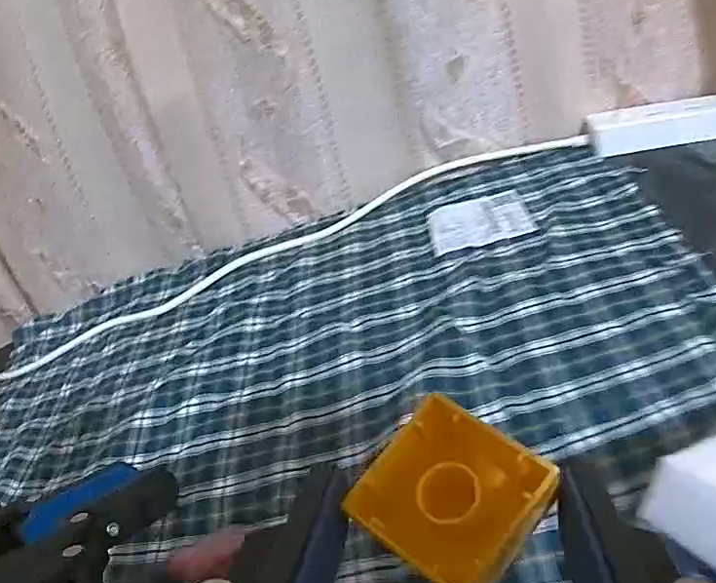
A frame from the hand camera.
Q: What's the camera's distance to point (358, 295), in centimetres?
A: Estimated at 44.0 centimetres.
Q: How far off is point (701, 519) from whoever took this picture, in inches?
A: The depth is 6.0 inches.
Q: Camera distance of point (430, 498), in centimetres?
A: 10.5 centimetres.
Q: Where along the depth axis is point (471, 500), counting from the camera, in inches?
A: I'd estimate 4.1 inches.
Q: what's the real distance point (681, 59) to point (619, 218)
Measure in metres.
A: My estimate is 0.212 metres.
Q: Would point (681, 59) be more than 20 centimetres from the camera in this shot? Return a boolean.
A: True
